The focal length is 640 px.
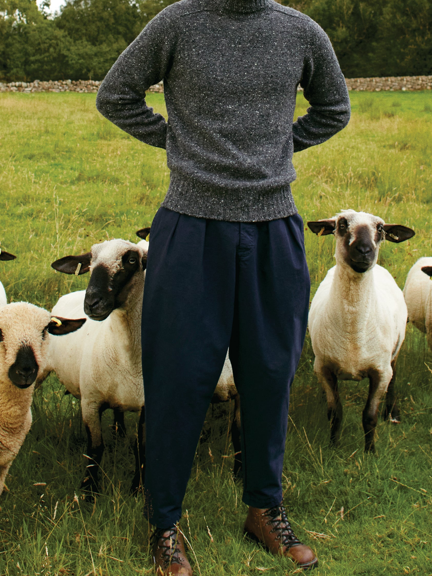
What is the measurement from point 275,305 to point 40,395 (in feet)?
7.95

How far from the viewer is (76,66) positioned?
56.6 m

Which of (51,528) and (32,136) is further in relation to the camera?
(32,136)

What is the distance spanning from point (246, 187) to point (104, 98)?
0.90 metres

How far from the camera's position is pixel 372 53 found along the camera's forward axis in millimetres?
53469

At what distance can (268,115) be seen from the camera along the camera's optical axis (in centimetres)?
291

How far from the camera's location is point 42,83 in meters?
35.0

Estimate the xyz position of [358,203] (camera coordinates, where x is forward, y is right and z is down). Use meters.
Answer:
(9.56, 2.14, -1.28)

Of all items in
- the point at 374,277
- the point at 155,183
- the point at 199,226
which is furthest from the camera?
the point at 155,183

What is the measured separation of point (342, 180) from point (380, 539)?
8167 mm

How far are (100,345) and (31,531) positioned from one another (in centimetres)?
110

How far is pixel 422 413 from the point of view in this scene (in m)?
5.15

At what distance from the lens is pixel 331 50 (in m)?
3.11

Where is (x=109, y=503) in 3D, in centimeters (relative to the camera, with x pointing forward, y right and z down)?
(364, -58, 117)

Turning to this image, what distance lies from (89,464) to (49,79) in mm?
58720

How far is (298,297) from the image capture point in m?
3.10

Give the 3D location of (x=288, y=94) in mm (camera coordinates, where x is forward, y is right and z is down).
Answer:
(2980, 346, -922)

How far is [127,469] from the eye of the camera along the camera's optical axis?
4110 mm

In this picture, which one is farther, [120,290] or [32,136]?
[32,136]

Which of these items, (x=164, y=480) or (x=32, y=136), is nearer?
(x=164, y=480)

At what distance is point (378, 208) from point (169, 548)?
23.8ft

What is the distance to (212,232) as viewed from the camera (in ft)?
9.56

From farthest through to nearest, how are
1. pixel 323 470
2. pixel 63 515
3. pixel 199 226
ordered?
pixel 323 470 > pixel 63 515 > pixel 199 226
